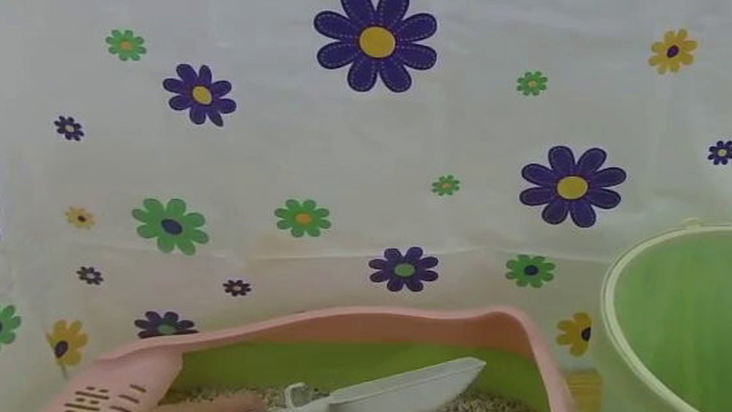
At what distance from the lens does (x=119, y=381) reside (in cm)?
66.3

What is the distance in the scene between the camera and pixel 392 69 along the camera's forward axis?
55.0 centimetres

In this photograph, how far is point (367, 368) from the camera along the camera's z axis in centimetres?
71.0

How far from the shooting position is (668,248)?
1.723 ft

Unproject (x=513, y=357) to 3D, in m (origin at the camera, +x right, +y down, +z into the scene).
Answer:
(0.151, 0.173, 0.671)

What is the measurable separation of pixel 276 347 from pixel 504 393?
0.236 meters

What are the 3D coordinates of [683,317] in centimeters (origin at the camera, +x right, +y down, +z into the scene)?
(27.3, 10.8, 54.1)

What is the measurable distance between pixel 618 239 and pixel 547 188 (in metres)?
0.099

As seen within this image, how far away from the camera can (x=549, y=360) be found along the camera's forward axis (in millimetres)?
552

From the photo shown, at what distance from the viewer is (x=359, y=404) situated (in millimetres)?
475

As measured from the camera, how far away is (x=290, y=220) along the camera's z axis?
660 millimetres

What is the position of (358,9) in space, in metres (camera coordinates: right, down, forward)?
(-0.004, -0.169, 0.524)

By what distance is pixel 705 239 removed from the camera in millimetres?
516

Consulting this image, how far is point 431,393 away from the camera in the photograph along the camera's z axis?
468 mm

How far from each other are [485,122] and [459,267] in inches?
7.41
